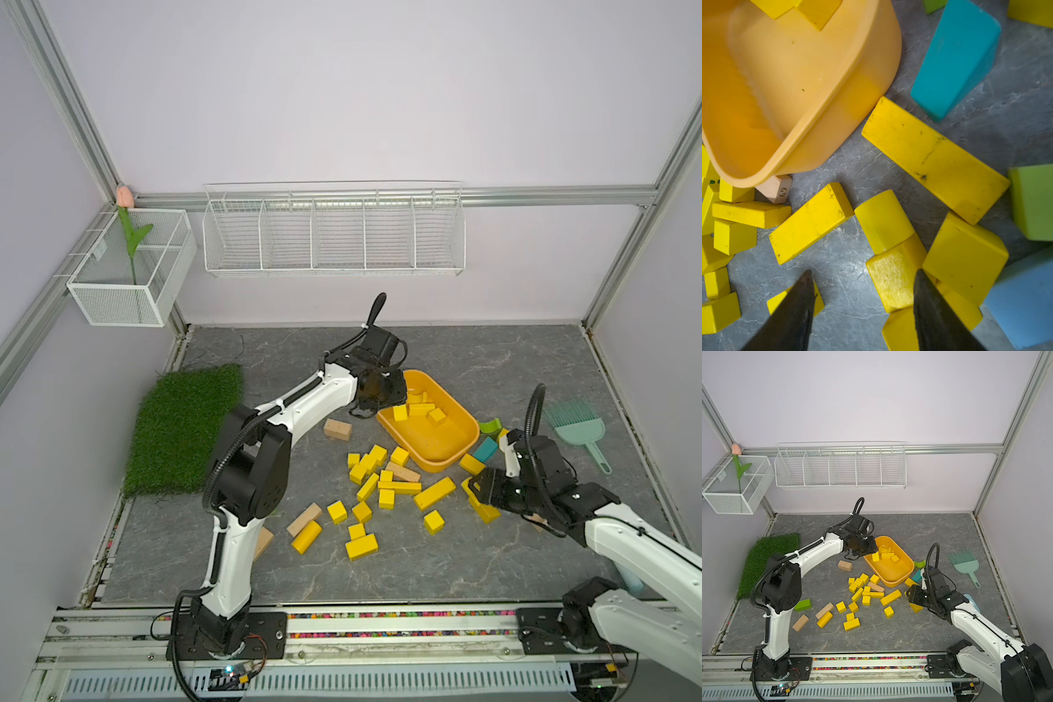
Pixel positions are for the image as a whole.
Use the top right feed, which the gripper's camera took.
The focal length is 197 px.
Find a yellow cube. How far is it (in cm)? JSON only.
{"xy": [895, 279], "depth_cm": 11.5}
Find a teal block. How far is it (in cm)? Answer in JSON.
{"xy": [956, 54], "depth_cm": 10.1}
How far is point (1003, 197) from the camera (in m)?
0.114
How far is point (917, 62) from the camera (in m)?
0.139
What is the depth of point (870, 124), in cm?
13.8
